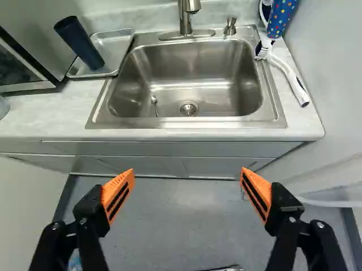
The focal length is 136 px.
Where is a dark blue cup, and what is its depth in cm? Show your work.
Position in the image: (79, 42)
Edge pixels: (73, 50), (89, 37)
Span in pixels = √((89 - 73)² + (50 - 37)²) = 21 px
True span ≈ 7.8 cm
Distance = focal length · true span / span in pixels = 136 · 7.8 / 21 = 50.5 cm
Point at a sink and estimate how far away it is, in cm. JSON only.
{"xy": [193, 68], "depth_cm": 70.6}
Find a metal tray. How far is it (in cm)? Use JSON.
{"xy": [122, 50], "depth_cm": 62.2}
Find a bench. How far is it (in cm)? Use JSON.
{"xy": [51, 115], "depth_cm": 50.0}
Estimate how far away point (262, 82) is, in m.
0.460
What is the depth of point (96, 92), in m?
0.524
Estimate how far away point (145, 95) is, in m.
0.741
